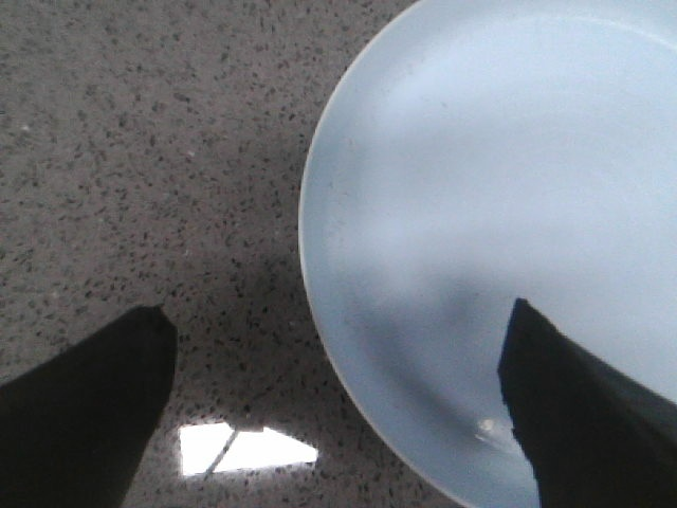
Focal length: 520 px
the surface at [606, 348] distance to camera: 171 mm
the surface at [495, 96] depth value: 187 mm
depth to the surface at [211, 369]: 175 mm
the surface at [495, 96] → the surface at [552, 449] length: 133 mm
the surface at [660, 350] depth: 170 mm
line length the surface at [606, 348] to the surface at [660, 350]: 17 mm
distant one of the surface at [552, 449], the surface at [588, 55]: the surface at [588, 55]
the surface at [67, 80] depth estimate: 195 mm
